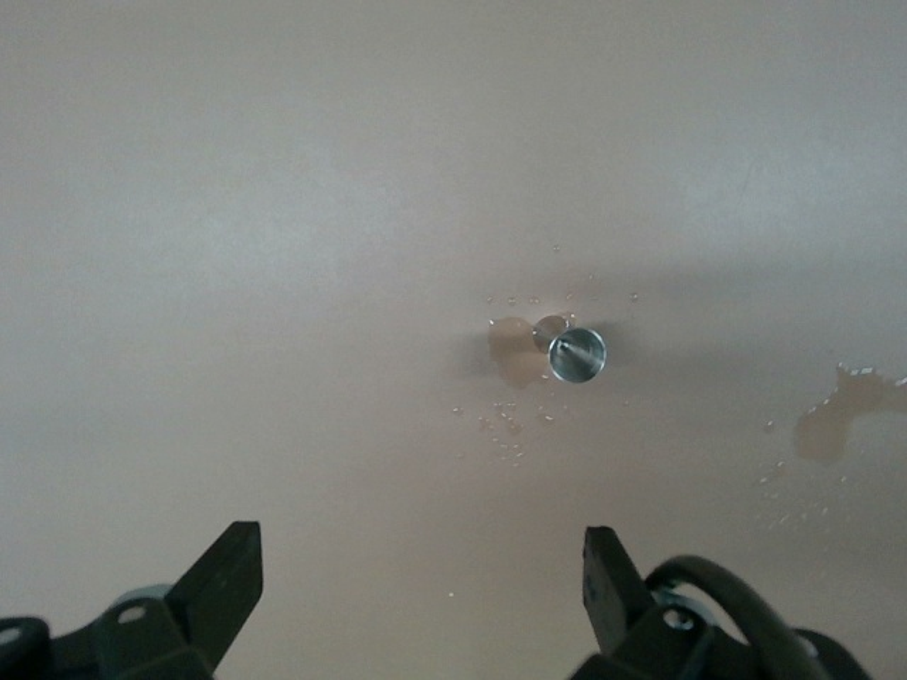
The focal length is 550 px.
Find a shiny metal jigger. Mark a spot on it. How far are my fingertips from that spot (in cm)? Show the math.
Where the fingertips would meet: at (423, 553), depth ≈ 16.4 cm
Shiny metal jigger: at (577, 353), depth ≈ 46.5 cm
Forward = object depth - fingertip depth = 46.5 - 16.4 = 30.1 cm
Right of the fingertips ≈ 11.2 cm
Down from the fingertips ≈ -5.6 cm
Total distance = sqrt(forward^2 + right^2 + down^2) = sqrt(30.1^2 + 11.2^2 + (-5.6)^2) = 32.6 cm
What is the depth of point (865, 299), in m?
0.568
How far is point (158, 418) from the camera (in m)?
0.593
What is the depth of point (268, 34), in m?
0.527
